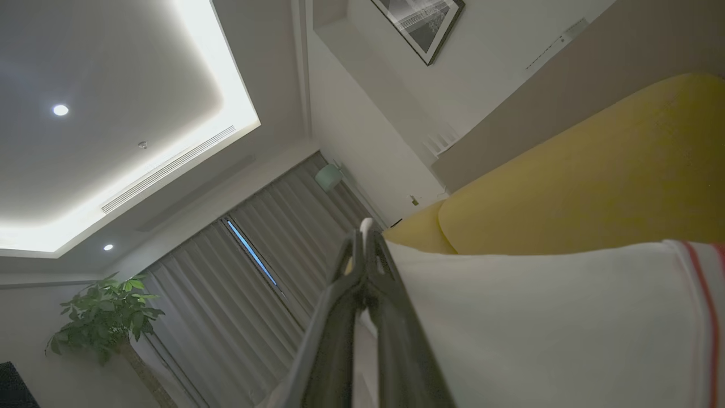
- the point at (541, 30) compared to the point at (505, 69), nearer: The point at (541, 30).
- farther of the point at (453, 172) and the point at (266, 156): The point at (266, 156).
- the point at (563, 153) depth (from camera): 0.74 m.
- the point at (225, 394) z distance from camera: 3.08 m.
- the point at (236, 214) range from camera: 3.48 m.
